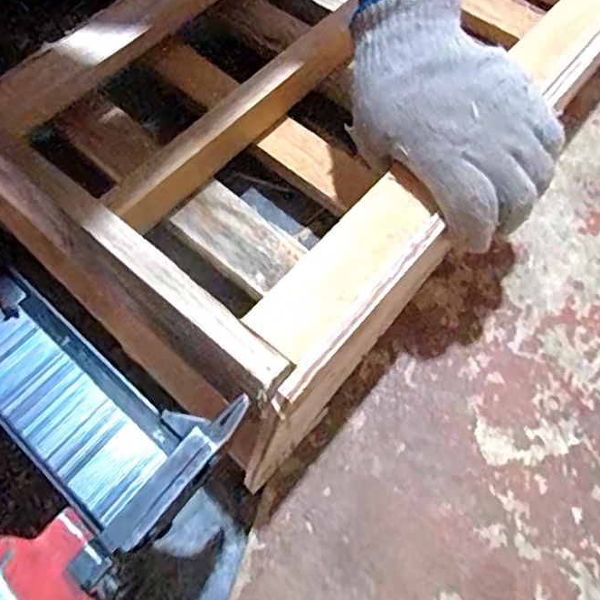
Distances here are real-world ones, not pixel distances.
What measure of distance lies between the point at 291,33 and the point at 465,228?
253mm

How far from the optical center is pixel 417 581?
344 mm

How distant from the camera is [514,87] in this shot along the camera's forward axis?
321 millimetres

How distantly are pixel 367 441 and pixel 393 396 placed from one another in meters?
0.03

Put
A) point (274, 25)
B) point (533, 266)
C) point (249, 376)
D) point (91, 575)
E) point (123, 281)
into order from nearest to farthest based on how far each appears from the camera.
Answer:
point (91, 575) < point (249, 376) < point (123, 281) < point (533, 266) < point (274, 25)

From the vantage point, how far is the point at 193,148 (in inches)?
15.39

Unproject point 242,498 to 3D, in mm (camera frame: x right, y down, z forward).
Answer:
(-32, 102, 368)

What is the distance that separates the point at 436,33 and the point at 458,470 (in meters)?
0.24

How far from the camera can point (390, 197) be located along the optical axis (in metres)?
0.33

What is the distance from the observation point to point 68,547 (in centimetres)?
23.5

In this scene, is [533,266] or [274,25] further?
[274,25]

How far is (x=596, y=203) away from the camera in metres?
0.43

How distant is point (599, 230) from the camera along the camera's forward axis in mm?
420

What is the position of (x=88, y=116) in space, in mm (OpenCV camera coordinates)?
(-153, -134, 425)

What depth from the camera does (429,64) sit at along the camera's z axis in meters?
0.32

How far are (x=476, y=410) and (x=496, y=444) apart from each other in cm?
2.0

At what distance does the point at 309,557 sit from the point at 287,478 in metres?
0.04

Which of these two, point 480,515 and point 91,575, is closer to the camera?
point 91,575

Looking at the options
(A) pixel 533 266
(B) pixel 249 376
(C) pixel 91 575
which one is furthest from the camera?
(A) pixel 533 266

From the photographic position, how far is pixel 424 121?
0.31 m

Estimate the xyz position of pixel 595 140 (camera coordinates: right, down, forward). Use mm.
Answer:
(218, -120, 450)

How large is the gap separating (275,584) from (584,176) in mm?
324

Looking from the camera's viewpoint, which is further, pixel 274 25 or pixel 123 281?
pixel 274 25
